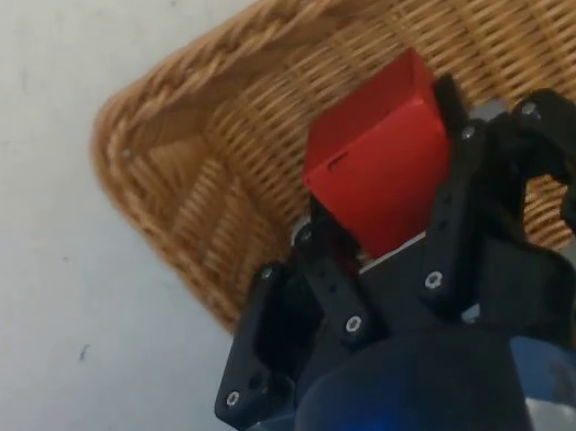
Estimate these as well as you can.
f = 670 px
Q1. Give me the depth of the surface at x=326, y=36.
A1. 0.293 m

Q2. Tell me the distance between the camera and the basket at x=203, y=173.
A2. 0.314 m

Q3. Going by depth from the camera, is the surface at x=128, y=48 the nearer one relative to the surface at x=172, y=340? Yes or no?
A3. yes

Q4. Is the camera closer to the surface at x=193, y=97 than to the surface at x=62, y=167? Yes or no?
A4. yes

